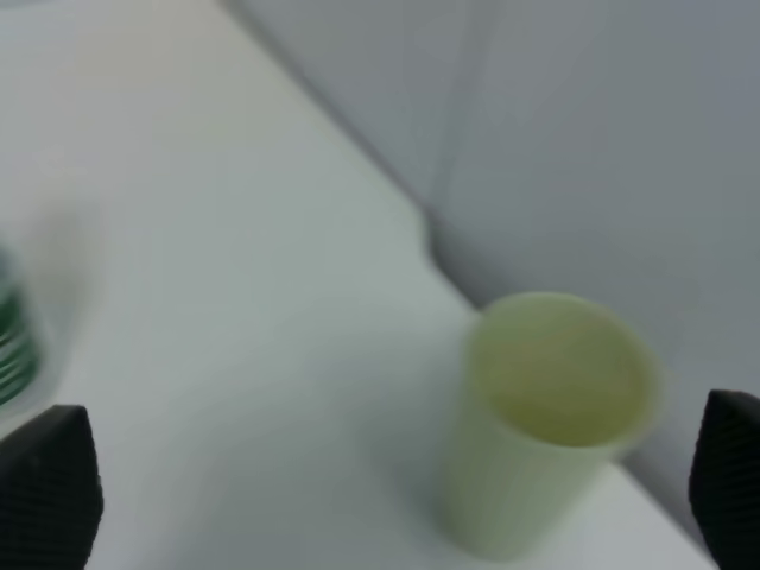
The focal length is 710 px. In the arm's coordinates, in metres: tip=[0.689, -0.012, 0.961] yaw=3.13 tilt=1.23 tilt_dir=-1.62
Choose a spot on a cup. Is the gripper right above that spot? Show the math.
Cup: at (539, 416)
Going straight down, the gripper lands: below the image
Gap right in the image ~ 0.084 m
Gap up in the image ~ 0.127 m
Image right, in the arm's axes = (cos(yaw), sin(yaw)) = (cos(3.13), sin(3.13)) = (-1.000, 0.012)
Image up, in the arm's axes = (-sin(yaw), cos(yaw)) = (-0.012, -1.000)
Move = gap right * image right + gap up * image up = 0.084 * (-1.000, 0.012) + 0.127 * (-0.012, -1.000) = (-0.086, -0.126) m
New position = tip + move = (0.689, -0.012) + (-0.086, -0.126) = (0.603, -0.138) m
Distance to move = sqrt((-0.086)**2 + (-0.126)**2) = 0.153 m
Lined up (within 0.02 m)? 0.153 >= 0.02, so no
